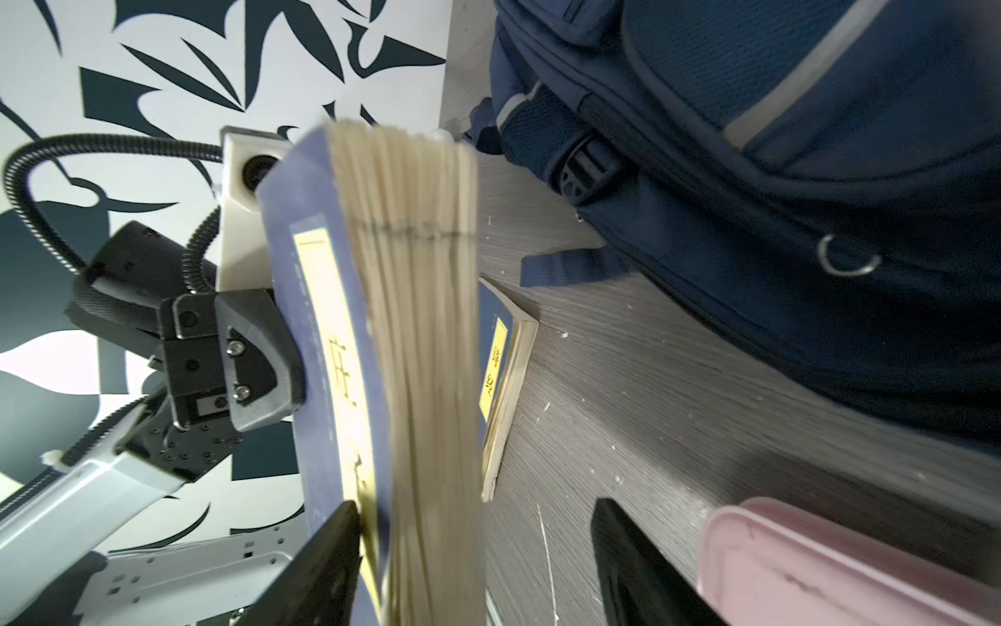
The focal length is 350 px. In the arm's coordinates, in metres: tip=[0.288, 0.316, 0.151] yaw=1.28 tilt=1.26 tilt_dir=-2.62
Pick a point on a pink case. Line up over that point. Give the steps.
Pink case: pixel (787, 568)
Where the gripper would land: (762, 476)
Error right in the image: about 0.017 m
Error up in the image: about -0.022 m
Image right, in the arm's axes = (cos(yaw), sin(yaw)) = (cos(1.28), sin(1.28)) = (0.287, 0.958)
Image up, in the arm's axes = (-sin(yaw), cos(yaw)) = (-0.958, 0.287)
Move = error right * image right + error up * image up = 0.017 * (0.287, 0.958) + (-0.022) * (-0.958, 0.287) = (0.026, 0.010) m
Goal = tip + move = (0.288, 0.316) + (0.026, 0.010) = (0.314, 0.326) m
Distance to move = sqrt(0.026^2 + 0.010^2) = 0.028 m
Lined up before the move (within 0.02 m)? 0.028 >= 0.02, so no
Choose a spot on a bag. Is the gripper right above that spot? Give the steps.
Bag: pixel (769, 144)
Where the gripper would land: (762, 476)
Error right in the image: about 0.053 m
Error up in the image: about 0.092 m
Image right, in the arm's axes = (cos(yaw), sin(yaw)) = (cos(1.28), sin(1.28)) = (0.287, 0.958)
Image up, in the arm's axes = (-sin(yaw), cos(yaw)) = (-0.958, 0.287)
Move = error right * image right + error up * image up = 0.053 * (0.287, 0.958) + 0.092 * (-0.958, 0.287) = (-0.073, 0.077) m
Goal = tip + move = (0.288, 0.316) + (-0.073, 0.077) = (0.215, 0.393) m
Distance to move = sqrt((-0.073)^2 + 0.077^2) = 0.106 m
Lined up (within 0.02 m)? 0.106 >= 0.02, so no
